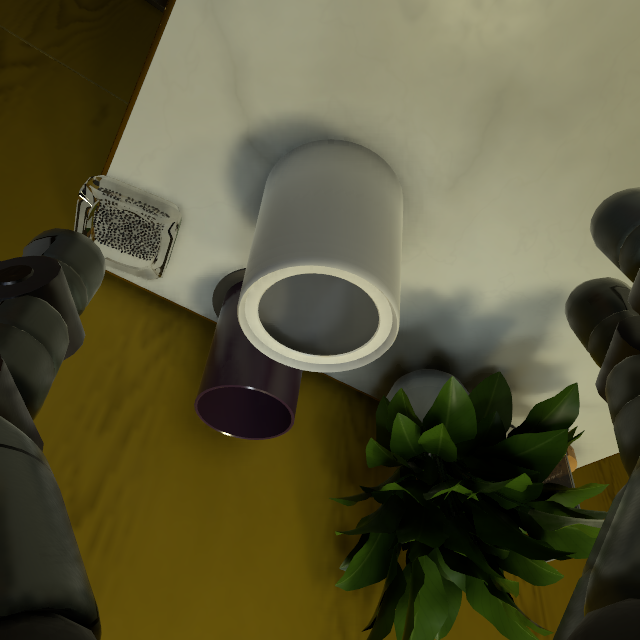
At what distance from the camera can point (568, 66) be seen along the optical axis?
380 mm

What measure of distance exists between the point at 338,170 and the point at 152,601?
40.1cm

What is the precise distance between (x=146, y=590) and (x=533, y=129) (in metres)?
0.510

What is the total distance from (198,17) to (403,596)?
0.554m

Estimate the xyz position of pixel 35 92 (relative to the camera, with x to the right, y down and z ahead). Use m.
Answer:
(-0.380, -0.304, 0.686)

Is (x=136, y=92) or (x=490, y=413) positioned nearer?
(x=136, y=92)

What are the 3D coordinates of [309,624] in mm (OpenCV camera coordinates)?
(-11, 306, 516)

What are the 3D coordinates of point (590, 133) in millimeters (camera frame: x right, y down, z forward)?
(219, -151, 415)

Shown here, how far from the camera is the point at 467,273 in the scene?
53.8 cm

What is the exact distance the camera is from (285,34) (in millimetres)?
382

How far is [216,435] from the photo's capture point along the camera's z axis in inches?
22.39

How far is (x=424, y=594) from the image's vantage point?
0.540m

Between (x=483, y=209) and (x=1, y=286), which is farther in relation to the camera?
(x=483, y=209)

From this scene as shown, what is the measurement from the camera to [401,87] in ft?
1.321

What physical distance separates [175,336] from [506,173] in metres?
0.398

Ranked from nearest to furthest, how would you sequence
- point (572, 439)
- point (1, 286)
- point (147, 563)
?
point (1, 286) < point (147, 563) < point (572, 439)

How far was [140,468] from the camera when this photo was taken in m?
0.503

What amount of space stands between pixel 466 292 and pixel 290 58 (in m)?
0.298

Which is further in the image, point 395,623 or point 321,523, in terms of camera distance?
point 321,523

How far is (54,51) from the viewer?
0.749 metres

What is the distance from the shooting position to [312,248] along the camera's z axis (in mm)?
350

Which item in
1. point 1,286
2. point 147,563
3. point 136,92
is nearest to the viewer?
point 1,286

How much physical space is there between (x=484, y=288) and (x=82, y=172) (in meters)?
0.517
